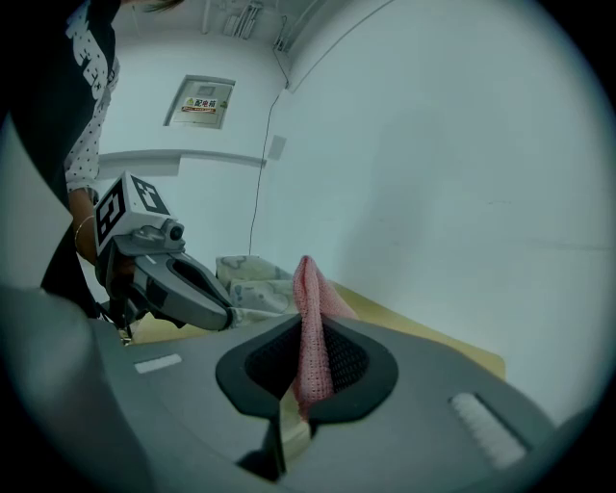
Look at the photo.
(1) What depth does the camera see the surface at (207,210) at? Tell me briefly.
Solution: Estimated at 95.2 cm.
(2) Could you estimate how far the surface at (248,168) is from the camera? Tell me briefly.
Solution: 105.0 cm.
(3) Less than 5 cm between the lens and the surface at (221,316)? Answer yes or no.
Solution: No.
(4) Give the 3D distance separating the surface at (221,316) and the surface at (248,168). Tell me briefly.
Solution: roughly 122.7 cm
